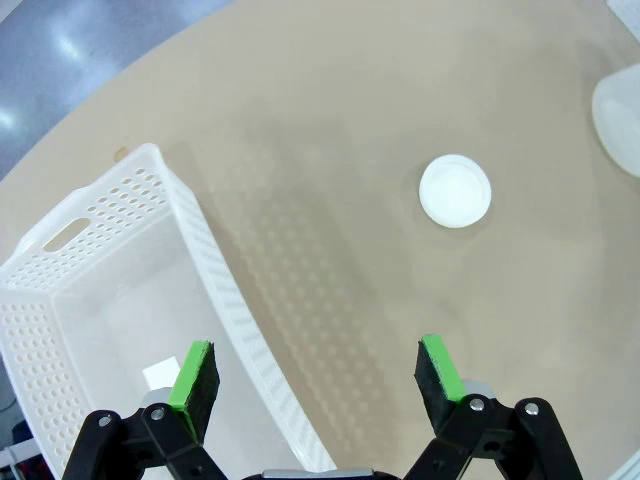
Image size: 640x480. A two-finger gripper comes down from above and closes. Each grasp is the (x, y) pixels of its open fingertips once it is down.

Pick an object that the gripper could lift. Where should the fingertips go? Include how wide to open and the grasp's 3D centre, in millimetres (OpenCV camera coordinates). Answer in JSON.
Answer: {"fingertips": [[417, 157], [488, 228]], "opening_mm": 76, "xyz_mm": [102, -41, 259]}

